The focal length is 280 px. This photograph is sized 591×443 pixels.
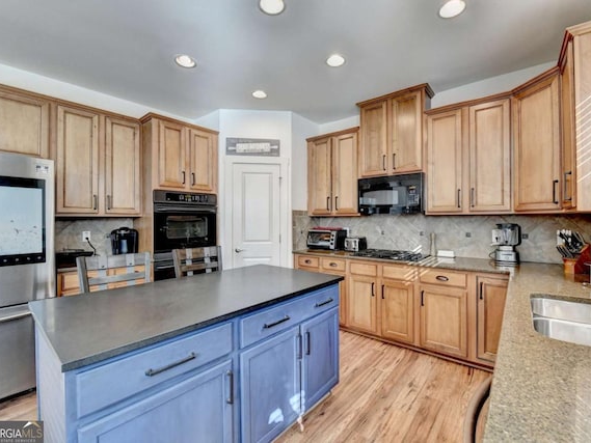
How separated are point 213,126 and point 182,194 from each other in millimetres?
1086

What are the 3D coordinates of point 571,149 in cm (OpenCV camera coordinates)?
(172, -45, 167)

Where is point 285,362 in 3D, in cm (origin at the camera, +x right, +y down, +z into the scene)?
(-5, 80, 160)

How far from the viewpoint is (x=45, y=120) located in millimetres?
2696

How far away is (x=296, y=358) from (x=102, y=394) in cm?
99

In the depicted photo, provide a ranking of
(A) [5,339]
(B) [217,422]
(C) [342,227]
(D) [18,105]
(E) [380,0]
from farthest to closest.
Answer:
1. (C) [342,227]
2. (D) [18,105]
3. (A) [5,339]
4. (E) [380,0]
5. (B) [217,422]

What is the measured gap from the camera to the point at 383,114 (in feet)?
10.5

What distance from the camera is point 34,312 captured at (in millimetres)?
1302

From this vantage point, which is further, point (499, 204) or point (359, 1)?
point (499, 204)

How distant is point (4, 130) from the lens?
97.8 inches

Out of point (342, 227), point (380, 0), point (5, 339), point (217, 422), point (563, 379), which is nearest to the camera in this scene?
point (563, 379)

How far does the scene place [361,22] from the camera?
78.7 inches

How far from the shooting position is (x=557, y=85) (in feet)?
6.41

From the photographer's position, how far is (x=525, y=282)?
5.89 ft

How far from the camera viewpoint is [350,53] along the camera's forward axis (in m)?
2.39

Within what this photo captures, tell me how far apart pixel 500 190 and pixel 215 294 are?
2.58 metres

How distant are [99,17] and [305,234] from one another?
2.98 meters

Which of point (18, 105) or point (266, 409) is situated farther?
point (18, 105)

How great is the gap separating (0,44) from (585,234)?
201 inches

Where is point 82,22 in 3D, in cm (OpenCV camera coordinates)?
(-152, -143, 210)

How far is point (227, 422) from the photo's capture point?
1310 millimetres

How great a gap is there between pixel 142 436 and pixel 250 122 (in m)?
3.40

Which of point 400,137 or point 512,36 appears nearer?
point 512,36
